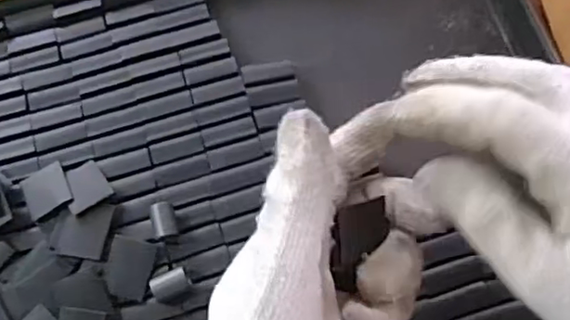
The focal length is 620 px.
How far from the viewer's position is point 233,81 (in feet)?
1.278

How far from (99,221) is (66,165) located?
0.146 feet

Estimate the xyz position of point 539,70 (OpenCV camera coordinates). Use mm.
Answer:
(99, -35, 245)

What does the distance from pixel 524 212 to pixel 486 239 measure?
0.68 inches

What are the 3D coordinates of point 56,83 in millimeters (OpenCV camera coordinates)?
(-147, -49, 396)

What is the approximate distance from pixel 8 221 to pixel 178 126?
0.369 ft

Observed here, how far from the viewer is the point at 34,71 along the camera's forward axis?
39.9 centimetres

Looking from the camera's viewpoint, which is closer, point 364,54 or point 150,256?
point 150,256

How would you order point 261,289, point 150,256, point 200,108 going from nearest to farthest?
point 261,289 → point 150,256 → point 200,108

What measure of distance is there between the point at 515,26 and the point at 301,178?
0.240 m

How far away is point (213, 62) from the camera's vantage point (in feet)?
1.301

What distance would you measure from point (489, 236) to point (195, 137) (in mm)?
196

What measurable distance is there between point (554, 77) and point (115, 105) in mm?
255

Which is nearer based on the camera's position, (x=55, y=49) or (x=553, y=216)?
(x=553, y=216)

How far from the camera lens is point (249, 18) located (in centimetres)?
42.6

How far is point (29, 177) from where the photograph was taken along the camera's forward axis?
0.366m

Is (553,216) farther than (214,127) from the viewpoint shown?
No

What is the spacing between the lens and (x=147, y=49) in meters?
0.403

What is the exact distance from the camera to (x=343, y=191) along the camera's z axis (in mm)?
285

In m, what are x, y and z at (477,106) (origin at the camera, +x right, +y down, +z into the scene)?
(0.071, -0.020, 0.230)

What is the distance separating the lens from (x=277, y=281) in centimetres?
22.8

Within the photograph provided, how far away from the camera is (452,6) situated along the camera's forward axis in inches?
16.65

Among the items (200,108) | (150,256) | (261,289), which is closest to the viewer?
(261,289)
